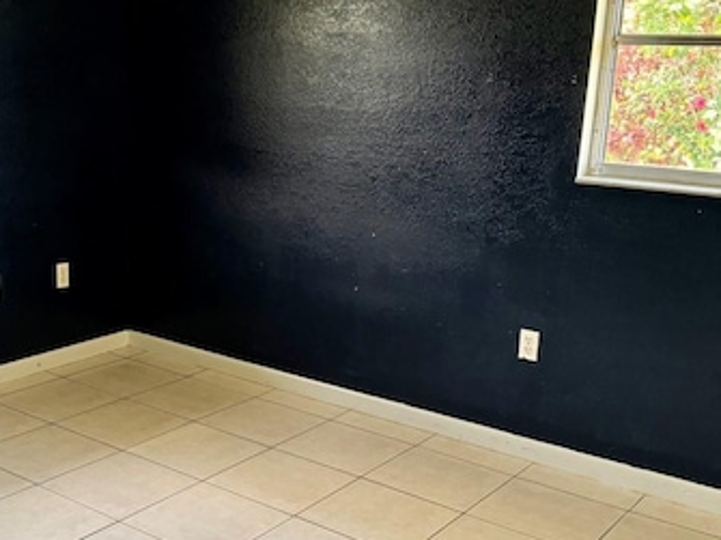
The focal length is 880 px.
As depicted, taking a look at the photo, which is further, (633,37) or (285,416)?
(285,416)

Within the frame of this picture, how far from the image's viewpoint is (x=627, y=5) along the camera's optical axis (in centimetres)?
296

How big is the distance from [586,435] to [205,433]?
1.39 m

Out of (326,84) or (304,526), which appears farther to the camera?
(326,84)

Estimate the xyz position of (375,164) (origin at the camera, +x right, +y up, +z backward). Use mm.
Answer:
(51, 404, -3465)

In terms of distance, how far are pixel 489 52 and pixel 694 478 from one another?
5.17 feet

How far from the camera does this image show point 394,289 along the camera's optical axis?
3497mm

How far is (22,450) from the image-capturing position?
3079mm

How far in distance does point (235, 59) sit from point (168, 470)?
1776 mm

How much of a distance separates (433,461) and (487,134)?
1181 millimetres

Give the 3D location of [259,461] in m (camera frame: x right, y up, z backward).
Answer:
(-0.37, -0.69, -3.14)

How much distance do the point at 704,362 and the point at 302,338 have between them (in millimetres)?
1581

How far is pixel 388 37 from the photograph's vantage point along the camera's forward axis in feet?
11.0

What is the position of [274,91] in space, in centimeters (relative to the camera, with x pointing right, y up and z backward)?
(-36, 74, -368)

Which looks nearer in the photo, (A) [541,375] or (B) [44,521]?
(B) [44,521]

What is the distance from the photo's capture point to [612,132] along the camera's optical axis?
120 inches

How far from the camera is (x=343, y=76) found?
3.49 metres

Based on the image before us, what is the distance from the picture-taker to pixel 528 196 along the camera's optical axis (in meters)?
3.16

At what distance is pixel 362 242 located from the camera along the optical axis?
3545 mm

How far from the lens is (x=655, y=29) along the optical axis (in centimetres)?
293

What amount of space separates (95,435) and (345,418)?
100cm
